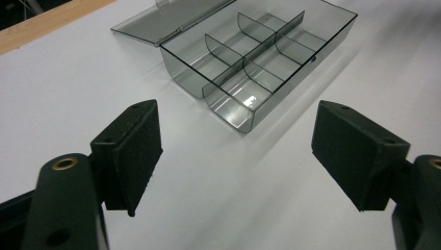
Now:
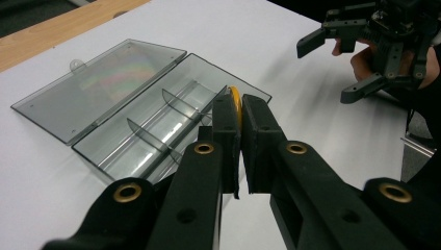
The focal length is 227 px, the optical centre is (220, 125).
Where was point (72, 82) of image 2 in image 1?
[157, 13]
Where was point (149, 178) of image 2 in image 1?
[222, 88]
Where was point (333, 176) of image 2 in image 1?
on the gripper
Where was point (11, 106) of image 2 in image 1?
[111, 28]
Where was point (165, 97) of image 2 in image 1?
[240, 23]
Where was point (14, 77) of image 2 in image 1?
[113, 9]
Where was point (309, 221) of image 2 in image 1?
on the gripper
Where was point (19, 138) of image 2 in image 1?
[116, 52]
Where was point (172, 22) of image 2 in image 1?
out of view
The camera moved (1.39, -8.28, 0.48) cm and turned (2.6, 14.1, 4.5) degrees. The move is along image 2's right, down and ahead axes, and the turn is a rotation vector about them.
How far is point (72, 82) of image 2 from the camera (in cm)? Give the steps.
In image 1: (157, 13)
Lens distortion: small
Without the rotation = (157, 13) rotated by (-2.6, -14.1, -4.5) degrees = (84, 22)
Shift in y = 22 - 82 = -60 px
Pixels from centre = 22 - 125 = -103 px
Depth = (focal length * move down - pixels from centre * move ahead) / shift = (227 * (-8.28) - (-103) * 0.48) / (-60) = (-1879.56 - (-49.44)) / (-60) = -1830.12 / (-60) = 30.5 cm
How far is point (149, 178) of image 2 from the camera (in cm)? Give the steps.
In image 1: (222, 88)
Lens distortion: small
Without the rotation = (222, 88) rotated by (-2.6, -14.1, -4.5) degrees = (163, 100)
Shift in y = 100 - 178 = -78 px
Pixels from centre = 100 - 125 = -25 px
Depth = (focal length * move down - pixels from centre * move ahead) / shift = (227 * (-8.28) - (-25) * 0.48) / (-78) = (-1879.56 - (-12)) / (-78) = -1867.56 / (-78) = 23.9 cm
